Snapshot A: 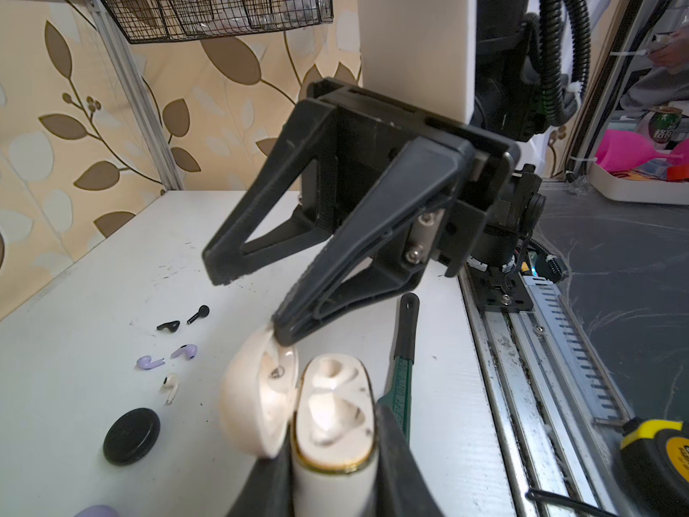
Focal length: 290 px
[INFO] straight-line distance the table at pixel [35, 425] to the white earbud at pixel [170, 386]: 6 inches.
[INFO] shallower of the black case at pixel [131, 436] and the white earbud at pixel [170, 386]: The black case.
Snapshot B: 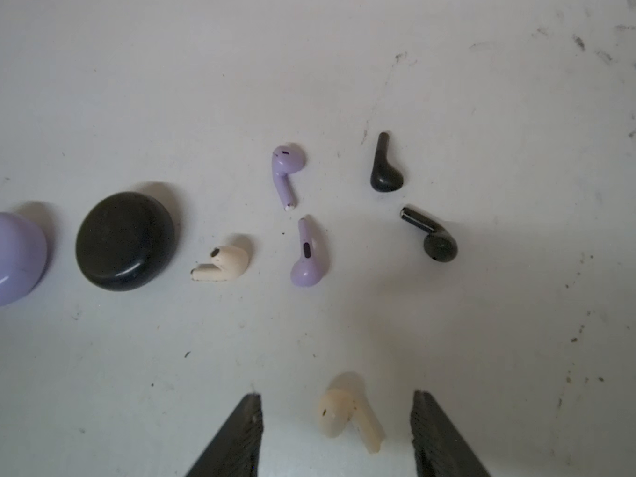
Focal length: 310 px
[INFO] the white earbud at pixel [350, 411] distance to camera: 6 inches.
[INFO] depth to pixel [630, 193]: 5 inches.
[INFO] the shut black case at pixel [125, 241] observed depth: 6 inches.
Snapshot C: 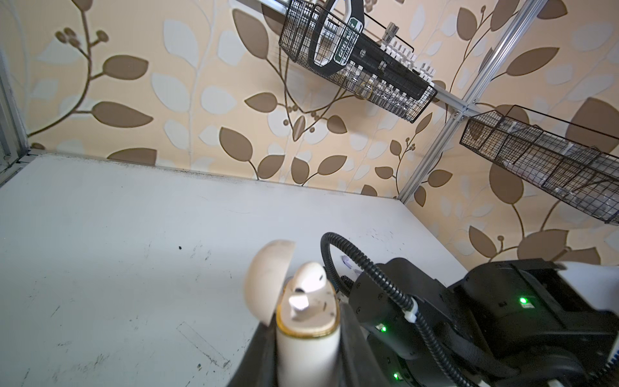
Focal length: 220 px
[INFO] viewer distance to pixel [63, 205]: 15 inches.
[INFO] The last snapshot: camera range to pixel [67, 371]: 9 inches.
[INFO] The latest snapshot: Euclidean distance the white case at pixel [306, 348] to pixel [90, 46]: 25 inches.
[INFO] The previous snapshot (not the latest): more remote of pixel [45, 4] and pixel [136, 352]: Pixel [45, 4].
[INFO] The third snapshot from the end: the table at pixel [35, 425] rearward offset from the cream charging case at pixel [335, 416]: 9 inches.
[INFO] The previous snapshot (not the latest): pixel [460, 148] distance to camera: 6 inches.
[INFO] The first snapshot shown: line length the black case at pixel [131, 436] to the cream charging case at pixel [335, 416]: 12 inches.
